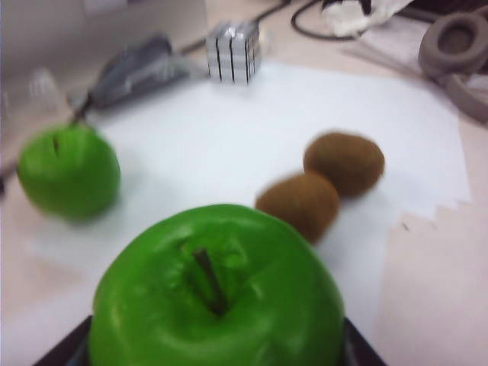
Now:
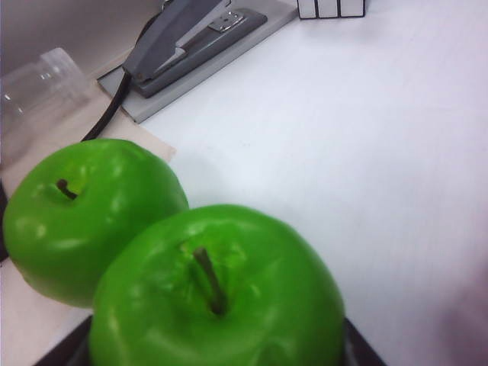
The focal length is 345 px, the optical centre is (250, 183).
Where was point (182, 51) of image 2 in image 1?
[130, 90]
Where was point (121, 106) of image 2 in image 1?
[81, 117]
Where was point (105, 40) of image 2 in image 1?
[76, 71]
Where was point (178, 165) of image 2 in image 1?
[115, 155]
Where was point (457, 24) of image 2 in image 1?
[295, 97]
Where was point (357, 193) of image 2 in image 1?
[214, 176]
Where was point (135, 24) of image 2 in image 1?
[99, 64]
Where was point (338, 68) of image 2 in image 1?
[224, 112]
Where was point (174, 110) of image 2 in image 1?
[119, 123]
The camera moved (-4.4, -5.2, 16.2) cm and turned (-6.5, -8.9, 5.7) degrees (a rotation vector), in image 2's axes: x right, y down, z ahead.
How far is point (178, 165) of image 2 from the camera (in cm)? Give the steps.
In image 1: (115, 155)
Lens distortion: small
With the camera's turn undone = (115, 155) rotated by (6.5, 8.9, -5.7) degrees = (168, 128)
Disparity in y = 128 - 165 = -37 px
Pixels from centre = 128 - 183 = -55 px
Depth = (focal length * move down - pixels from centre * move ahead) / disparity = (345 * (-5.2) - (-55) * 16.2) / (-37) = (-1794 - (-891)) / (-37) = -903 / (-37) = 24.4 cm
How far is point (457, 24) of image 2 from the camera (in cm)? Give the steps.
In image 1: (295, 97)
Lens distortion: small
With the camera's turn undone = (295, 97) rotated by (6.5, 8.9, -5.7) degrees = (342, 43)
Disparity in x = 342 - 457 = -115 px
Pixels from centre = 342 - 250 = 92 px
Depth = (focal length * move right - pixels from centre * move ahead) / disparity = (345 * (-4.4) - 92 * 16.2) / (-115) = (-1518 - 1490.4) / (-115) = -3008.4 / (-115) = 26.2 cm
